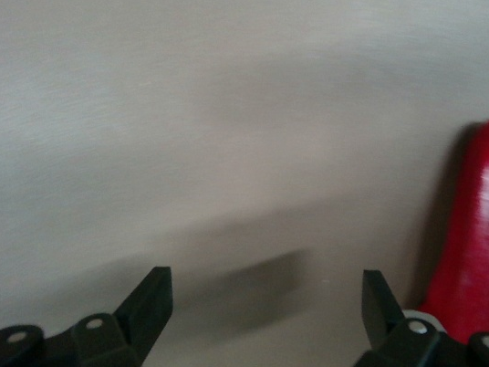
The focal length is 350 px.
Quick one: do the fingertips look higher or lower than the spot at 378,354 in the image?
In the image, the fingertips appear higher than the spot at 378,354.
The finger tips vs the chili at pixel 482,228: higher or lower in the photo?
The finger tips are lower in the photo.
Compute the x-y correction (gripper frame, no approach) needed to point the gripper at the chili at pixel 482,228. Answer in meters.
Move 0.107m right and 0.026m up.
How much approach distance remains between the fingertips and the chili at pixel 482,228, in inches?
Something like 0.5in.
